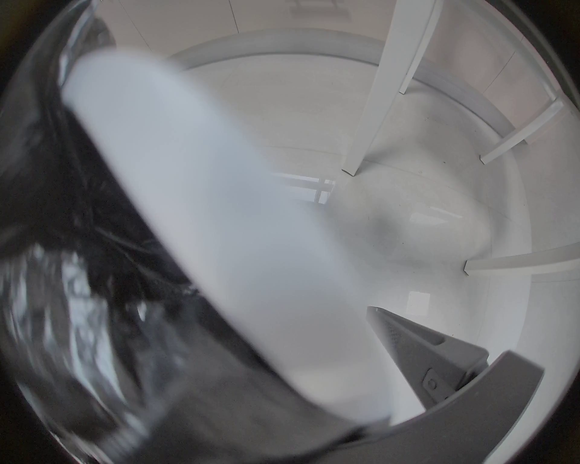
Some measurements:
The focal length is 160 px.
Compute the depth of the surface at (x=360, y=230) in camera coordinates. Use centimetres.

about 24.5 centimeters

What depth does the camera see the surface at (x=402, y=184) at (centimetres)?

about 25.1 centimeters

Roughly how far is the surface at (x=269, y=185) from the surface at (x=360, y=230) in the actual scene (centimetres)?

about 17.4 centimeters

Work out how far the surface at (x=304, y=214) is from the camera's viewpoint. Use centimetres.

about 25.6 centimeters

So how far away from us is the surface at (x=269, y=185) in this picture (centimetres)?

about 26.8 centimeters

distance the surface at (x=402, y=184) and the surface at (x=304, y=214)
Use centimetres.

about 19.9 centimeters

